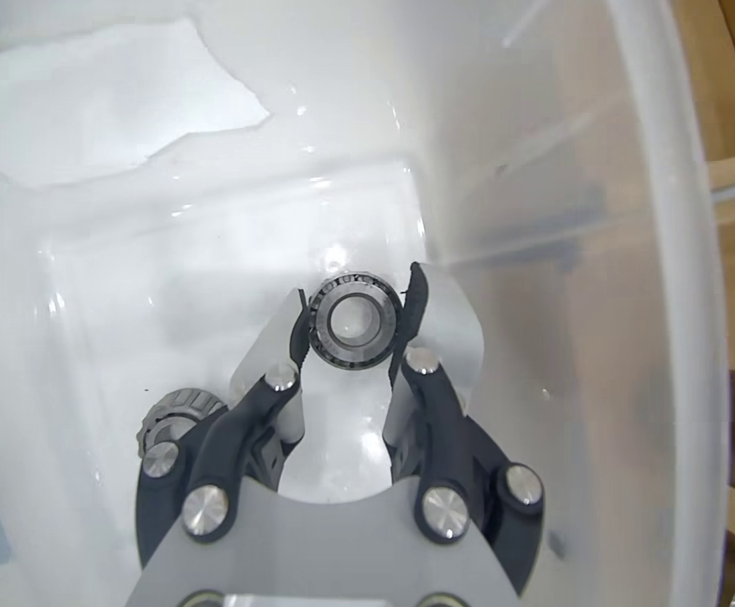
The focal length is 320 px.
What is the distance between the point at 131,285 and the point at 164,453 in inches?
3.64

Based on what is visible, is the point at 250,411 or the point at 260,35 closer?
the point at 250,411

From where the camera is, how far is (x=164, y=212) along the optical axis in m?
0.128

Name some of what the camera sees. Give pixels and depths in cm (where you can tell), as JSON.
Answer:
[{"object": "bin wall", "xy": [591, 219], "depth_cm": 7.0}, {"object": "steel roller bearing", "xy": [356, 330]}]

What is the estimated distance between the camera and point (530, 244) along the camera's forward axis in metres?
0.092

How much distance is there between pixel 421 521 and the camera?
5.7 cm

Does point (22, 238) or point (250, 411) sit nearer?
point (250, 411)

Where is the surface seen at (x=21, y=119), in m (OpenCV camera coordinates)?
(-0.078, -0.041, 0.058)

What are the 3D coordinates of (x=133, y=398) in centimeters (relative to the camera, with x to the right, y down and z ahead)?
(-10.4, 4.2, 13.2)

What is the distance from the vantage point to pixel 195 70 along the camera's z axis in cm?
6.2

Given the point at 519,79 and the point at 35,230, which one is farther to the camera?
the point at 35,230

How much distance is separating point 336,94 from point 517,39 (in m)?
0.086

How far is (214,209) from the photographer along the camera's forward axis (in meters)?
0.131

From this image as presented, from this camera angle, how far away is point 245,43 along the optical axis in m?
0.127

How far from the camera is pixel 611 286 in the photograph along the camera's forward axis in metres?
0.070

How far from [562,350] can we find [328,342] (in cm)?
7.3

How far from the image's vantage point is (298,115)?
133 mm

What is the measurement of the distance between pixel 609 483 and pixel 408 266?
0.100 meters
